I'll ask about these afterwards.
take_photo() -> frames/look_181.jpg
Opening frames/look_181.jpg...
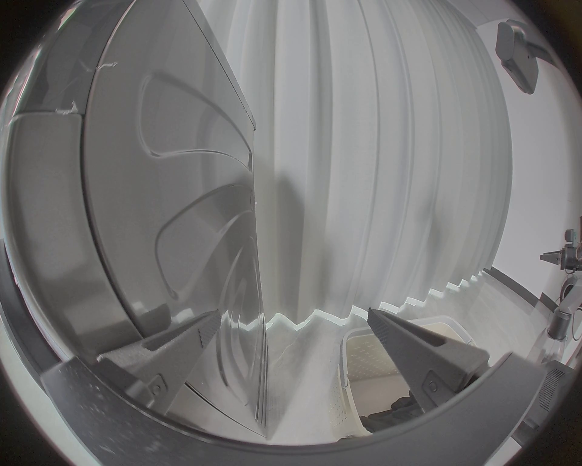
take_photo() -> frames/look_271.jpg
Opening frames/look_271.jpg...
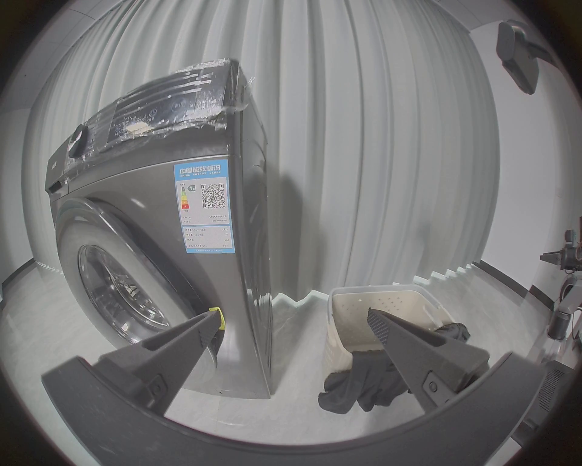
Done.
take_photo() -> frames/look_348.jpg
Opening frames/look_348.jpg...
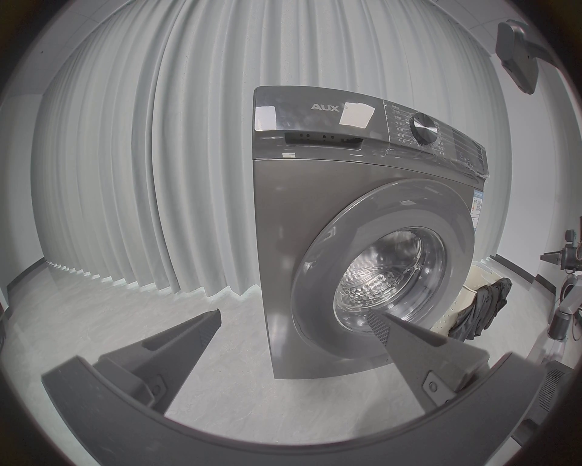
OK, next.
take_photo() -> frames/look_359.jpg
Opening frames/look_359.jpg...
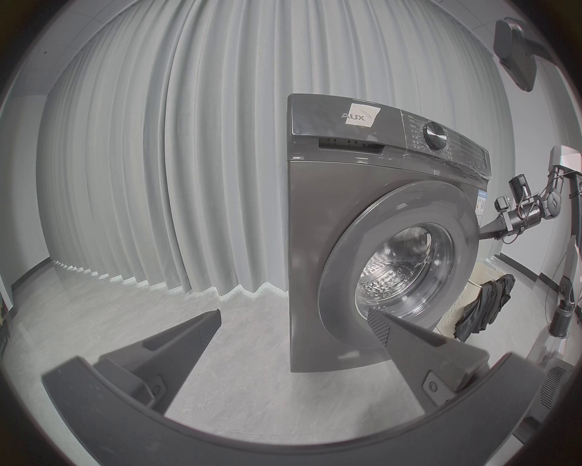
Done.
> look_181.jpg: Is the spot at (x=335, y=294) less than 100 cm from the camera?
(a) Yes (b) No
a
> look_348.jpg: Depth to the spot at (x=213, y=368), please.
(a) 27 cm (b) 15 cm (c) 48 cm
c
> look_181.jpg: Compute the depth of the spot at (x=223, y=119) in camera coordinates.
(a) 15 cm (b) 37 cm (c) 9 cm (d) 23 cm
a
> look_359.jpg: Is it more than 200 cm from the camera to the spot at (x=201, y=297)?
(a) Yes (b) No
b
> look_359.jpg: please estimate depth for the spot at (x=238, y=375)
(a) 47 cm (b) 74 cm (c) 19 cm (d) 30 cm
a
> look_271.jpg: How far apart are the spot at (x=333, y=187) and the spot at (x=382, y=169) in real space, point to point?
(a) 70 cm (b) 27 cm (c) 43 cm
b
